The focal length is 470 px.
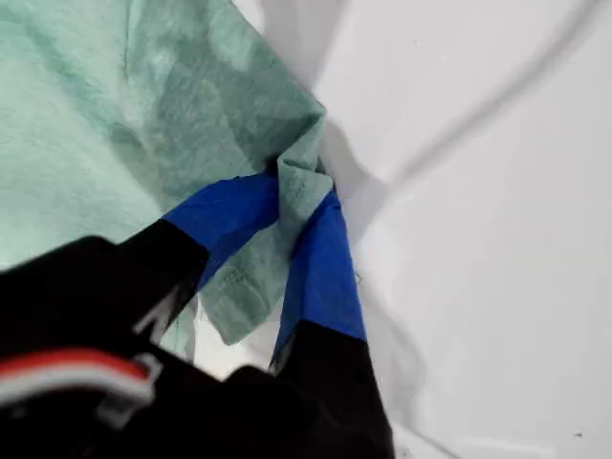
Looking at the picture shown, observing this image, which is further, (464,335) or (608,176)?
(464,335)

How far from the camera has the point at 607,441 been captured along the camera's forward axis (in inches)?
9.08

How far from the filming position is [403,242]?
0.212 metres

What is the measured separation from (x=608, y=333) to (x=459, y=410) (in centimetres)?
8.9

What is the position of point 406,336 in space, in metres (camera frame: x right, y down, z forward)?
(0.053, 0.055, 0.242)

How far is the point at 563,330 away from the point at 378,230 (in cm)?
9.2

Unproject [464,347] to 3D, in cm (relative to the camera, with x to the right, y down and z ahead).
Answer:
(8.0, 5.9, 23.4)

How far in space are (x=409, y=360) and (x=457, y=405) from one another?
37 mm

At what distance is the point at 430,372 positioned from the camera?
25.0 centimetres

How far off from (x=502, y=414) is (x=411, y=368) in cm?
5.1

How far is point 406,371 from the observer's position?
0.255 meters

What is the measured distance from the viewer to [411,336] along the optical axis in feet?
0.791

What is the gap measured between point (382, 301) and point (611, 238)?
101 millimetres

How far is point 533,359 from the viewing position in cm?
22.1

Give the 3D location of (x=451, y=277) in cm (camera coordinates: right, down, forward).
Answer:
(6.8, 2.2, 21.6)

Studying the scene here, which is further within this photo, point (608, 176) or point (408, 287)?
point (408, 287)

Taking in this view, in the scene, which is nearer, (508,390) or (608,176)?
(608,176)

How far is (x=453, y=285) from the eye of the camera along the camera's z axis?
0.218 m

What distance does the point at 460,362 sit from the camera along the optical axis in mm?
239

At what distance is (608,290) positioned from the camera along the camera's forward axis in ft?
0.630

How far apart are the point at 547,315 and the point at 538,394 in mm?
49
